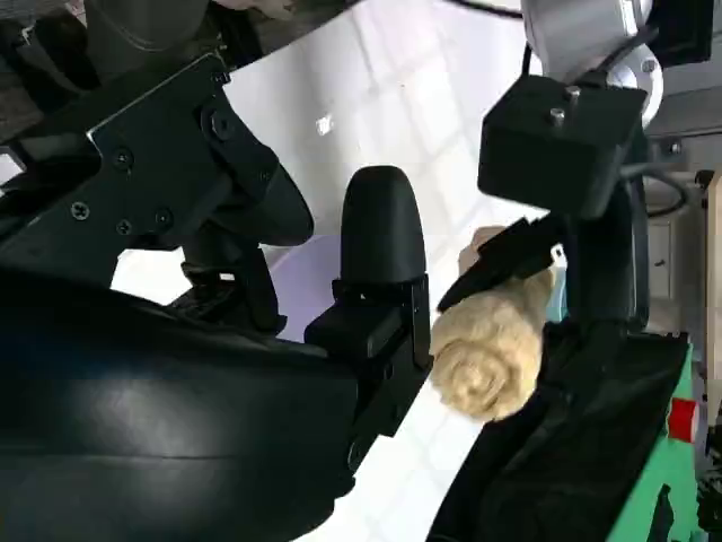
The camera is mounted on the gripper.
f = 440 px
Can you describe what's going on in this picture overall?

Black robotic gripper parts fill much of the view above a bright white tiled surface. A rolled beige bundle sits near the middle by the dark machinery, with a pale purple item partly hidden behind the gripper. A green surface with something red on it shows at the right edge.

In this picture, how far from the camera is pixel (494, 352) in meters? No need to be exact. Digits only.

0.22

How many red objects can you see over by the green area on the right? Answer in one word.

One

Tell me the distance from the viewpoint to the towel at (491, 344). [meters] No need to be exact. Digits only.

0.22

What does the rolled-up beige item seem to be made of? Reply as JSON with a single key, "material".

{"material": "soft fabric"}

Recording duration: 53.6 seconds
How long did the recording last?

53.6 seconds

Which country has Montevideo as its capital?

Uruguay

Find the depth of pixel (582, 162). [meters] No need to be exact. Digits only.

0.18

